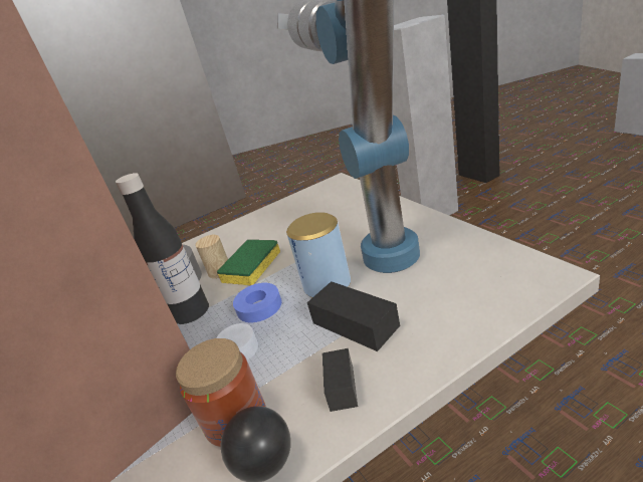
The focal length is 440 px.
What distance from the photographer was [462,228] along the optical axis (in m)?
0.72

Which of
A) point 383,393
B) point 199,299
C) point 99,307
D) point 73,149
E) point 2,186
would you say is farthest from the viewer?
point 199,299

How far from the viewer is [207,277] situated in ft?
2.52

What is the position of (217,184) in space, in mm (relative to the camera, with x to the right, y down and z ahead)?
(-661, -361, 2771)

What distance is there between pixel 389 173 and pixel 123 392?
41.6cm

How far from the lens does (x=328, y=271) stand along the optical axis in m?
0.61

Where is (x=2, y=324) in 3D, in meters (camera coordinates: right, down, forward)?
(-0.261, 0.069, 0.356)

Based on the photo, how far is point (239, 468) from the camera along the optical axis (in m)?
0.39

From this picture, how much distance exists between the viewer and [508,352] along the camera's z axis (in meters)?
0.51

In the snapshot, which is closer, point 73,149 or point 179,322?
point 73,149

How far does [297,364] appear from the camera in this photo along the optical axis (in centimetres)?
54.2

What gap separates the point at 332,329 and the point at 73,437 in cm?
30.4

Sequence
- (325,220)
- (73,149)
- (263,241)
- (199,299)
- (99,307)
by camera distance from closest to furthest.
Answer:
(73,149) < (99,307) < (325,220) < (199,299) < (263,241)

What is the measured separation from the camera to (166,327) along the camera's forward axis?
463 millimetres

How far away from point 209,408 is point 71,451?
138 mm

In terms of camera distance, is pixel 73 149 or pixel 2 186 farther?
pixel 73 149

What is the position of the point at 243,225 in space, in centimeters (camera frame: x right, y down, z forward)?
(-16.4, -3.3, 91.9)

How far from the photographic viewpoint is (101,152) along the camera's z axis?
2.38 metres

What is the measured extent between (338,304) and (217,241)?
276mm

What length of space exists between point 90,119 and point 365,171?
2210 mm

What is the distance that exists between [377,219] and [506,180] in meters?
1.92

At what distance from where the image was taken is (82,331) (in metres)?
0.40
